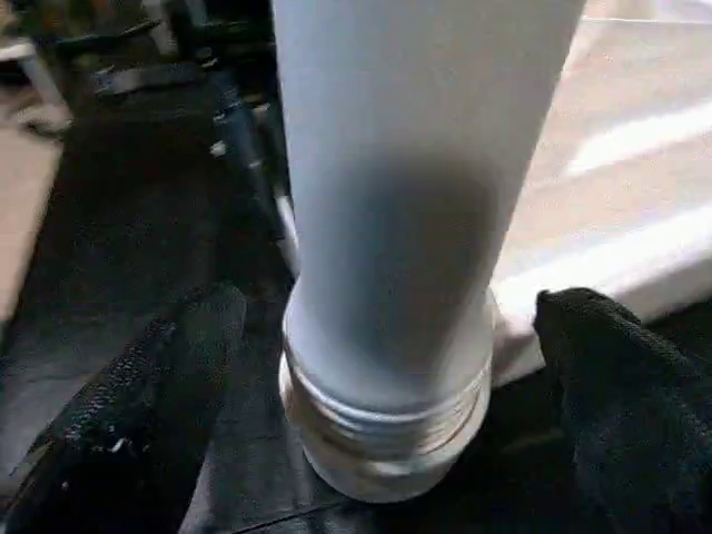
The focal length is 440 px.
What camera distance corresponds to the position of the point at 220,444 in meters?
0.170

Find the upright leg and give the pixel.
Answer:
(389, 221)
